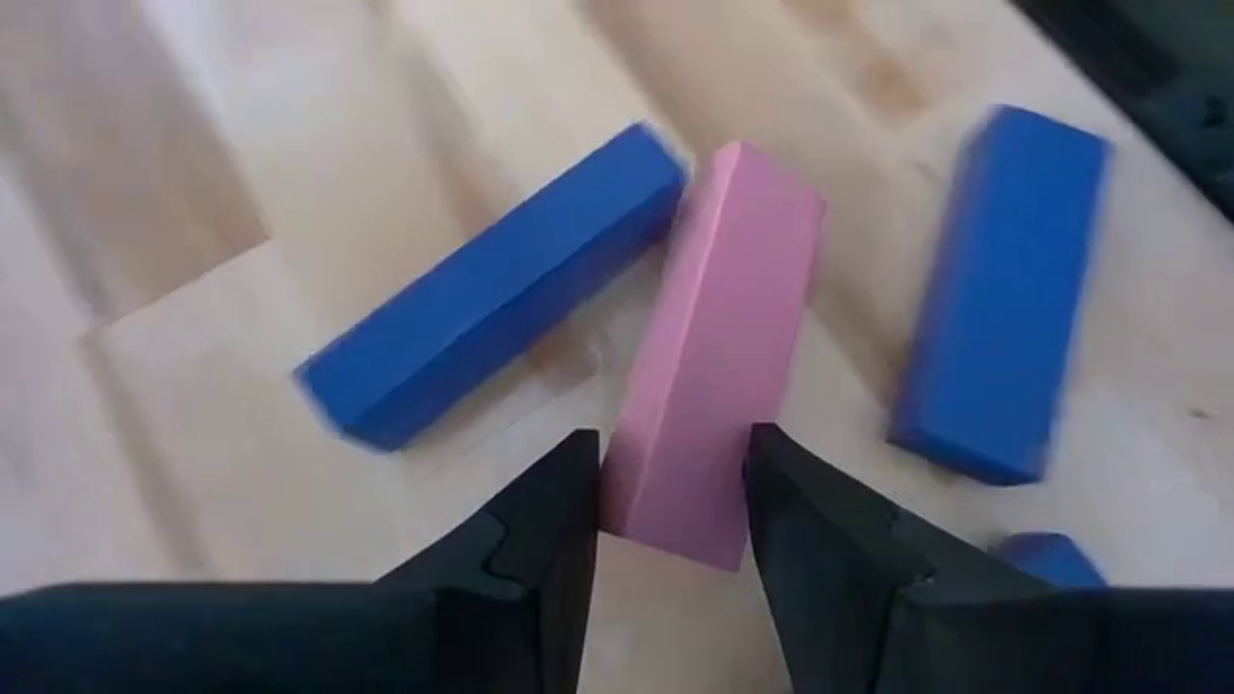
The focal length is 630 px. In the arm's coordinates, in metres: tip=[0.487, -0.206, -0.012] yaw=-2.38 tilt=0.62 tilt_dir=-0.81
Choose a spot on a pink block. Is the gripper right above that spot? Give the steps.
Pink block: pixel (712, 355)
Where the gripper would land: (678, 461)
Offset right in the image ≈ 0.006 m
Offset up in the image ≈ 0.016 m
Image right, in the arm's axes = (cos(yaw), sin(yaw)) = (cos(-2.38), sin(-2.38)) = (-0.724, -0.690)
Image up, in the arm's axes = (-sin(yaw), cos(yaw)) = (0.690, -0.724)
Move = offset right × image right + offset up × image up = 0.006 × (-0.724, -0.690) + 0.016 × (0.690, -0.724) = (0.007, -0.016) m
New position = tip + move = (0.487, -0.206) + (0.007, -0.016) = (0.494, -0.222) m
Length of the move = √(0.007² + (-0.016)²) = 0.017 m
Lined up (within 0.02 m)? 0.017 < 0.02, so yes
